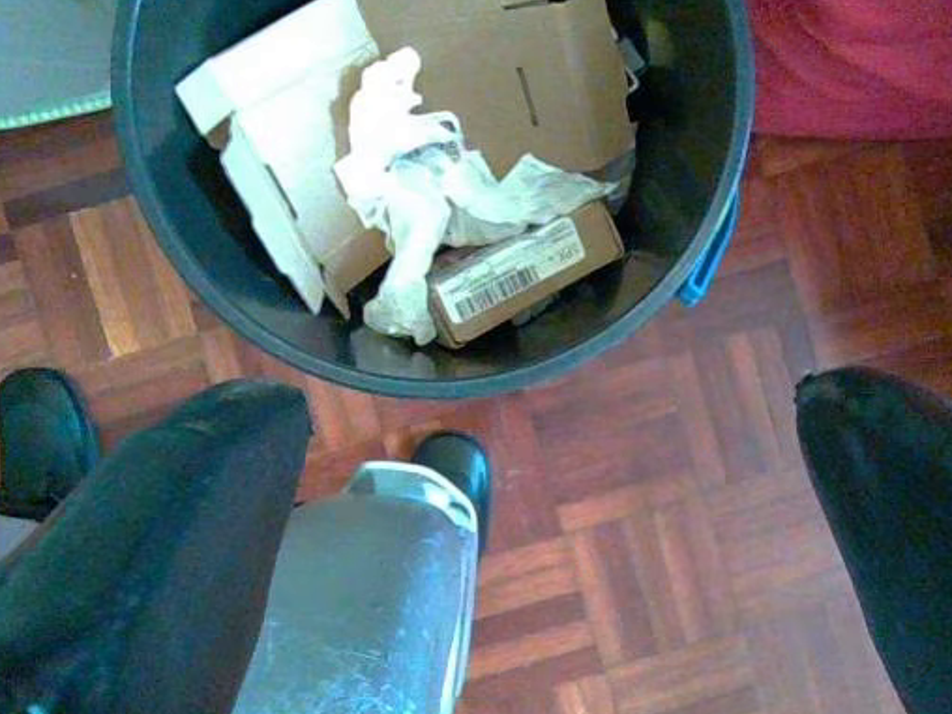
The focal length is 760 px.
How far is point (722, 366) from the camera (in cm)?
64.9
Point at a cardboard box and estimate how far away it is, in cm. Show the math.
Pixel: (476, 293)
Edge pixels: (434, 315), (613, 225)
Apparent size = √((613 − 434)² + (315 − 225)²) = 200 px
Physical size ≈ 12.7 cm
Depth = focal length × physical size / apparent size = 760 × 12.7 / 200 = 48.3 cm
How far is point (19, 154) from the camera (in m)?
0.616
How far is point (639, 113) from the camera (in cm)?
46.5
